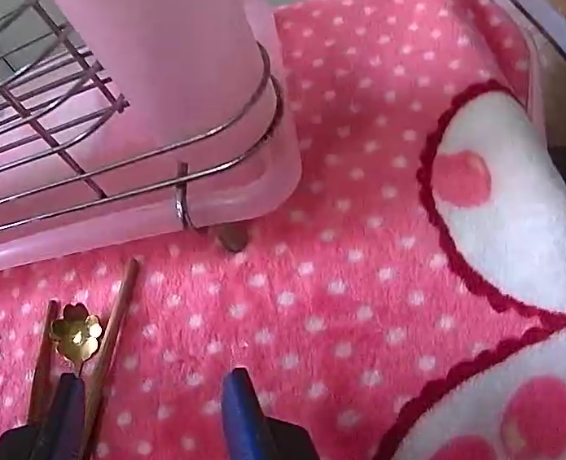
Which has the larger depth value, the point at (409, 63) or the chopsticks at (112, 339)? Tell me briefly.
The point at (409, 63) is farther.
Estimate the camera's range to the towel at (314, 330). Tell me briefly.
About 20.2 centimeters.
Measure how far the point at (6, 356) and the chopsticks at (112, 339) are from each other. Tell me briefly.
My estimate is 7.3 centimeters.
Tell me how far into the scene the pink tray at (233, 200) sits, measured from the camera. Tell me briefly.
The camera is 21.1 centimeters from the pink tray at (233, 200).
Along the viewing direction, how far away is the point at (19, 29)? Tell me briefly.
It's about 91.5 centimeters away.
